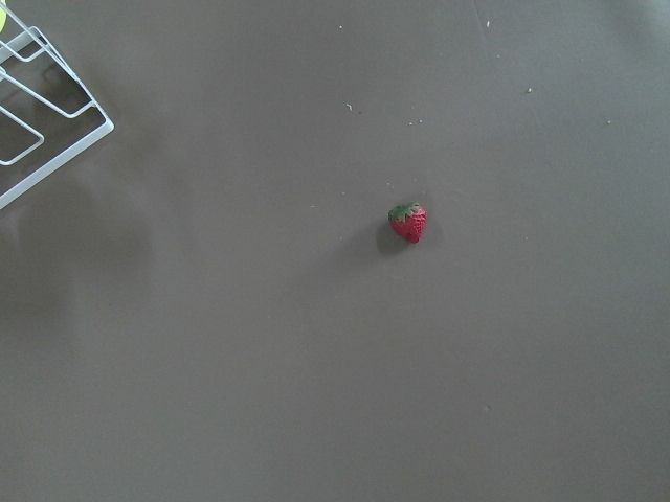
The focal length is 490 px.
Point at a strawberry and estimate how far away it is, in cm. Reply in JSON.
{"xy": [408, 219], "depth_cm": 41.9}
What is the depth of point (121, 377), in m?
0.421
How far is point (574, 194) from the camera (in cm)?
45.3
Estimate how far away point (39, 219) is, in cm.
44.6
